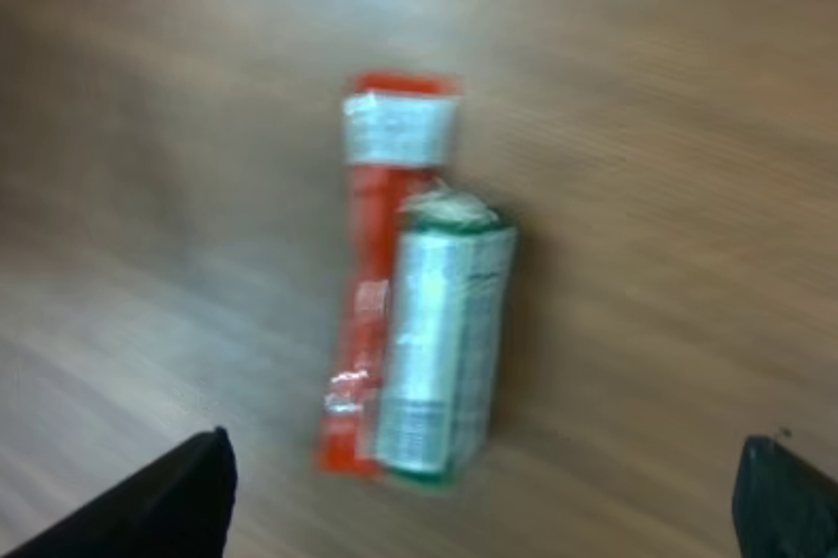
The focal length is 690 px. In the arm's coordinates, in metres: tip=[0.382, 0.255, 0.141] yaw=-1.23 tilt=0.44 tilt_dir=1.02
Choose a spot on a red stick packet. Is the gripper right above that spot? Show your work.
Red stick packet: pixel (397, 107)
Spot straight below the gripper: (610, 279)
Gap right in the image: about -0.079 m
Gap up in the image: about 0.060 m
Image right, in the arm's axes = (cos(yaw), sin(yaw)) = (cos(-1.23), sin(-1.23)) = (0.334, -0.942)
Image up, in the arm's axes = (-sin(yaw), cos(yaw)) = (0.942, 0.334)
Move = gap right * image right + gap up * image up = -0.079 * (0.334, -0.942) + 0.060 * (0.942, 0.334) = (0.030, 0.094) m
Target = tip + move = (0.382, 0.255) + (0.030, 0.094) = (0.412, 0.349) m
Length of the move = sqrt(0.030^2 + 0.094^2) = 0.099 m
Lined up (within 0.02 m)? 0.099 >= 0.02, so no
